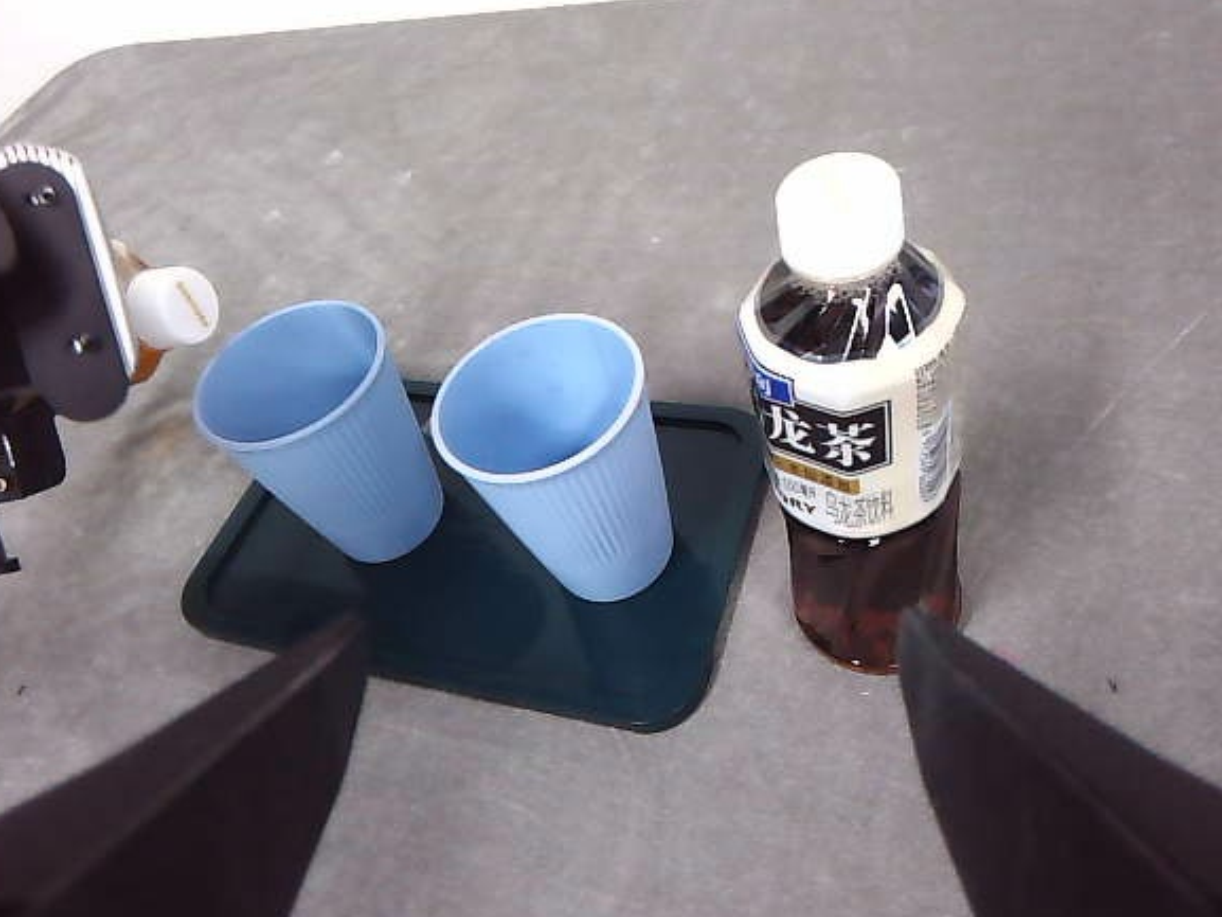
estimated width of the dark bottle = 5 cm
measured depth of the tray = 41 cm
